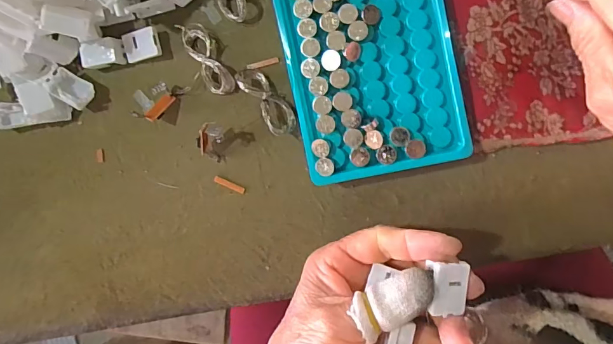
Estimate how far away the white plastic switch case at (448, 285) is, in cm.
20.3
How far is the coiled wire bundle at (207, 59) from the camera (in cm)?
26.1
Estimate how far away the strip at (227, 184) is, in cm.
27.1
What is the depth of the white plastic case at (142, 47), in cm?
26.9
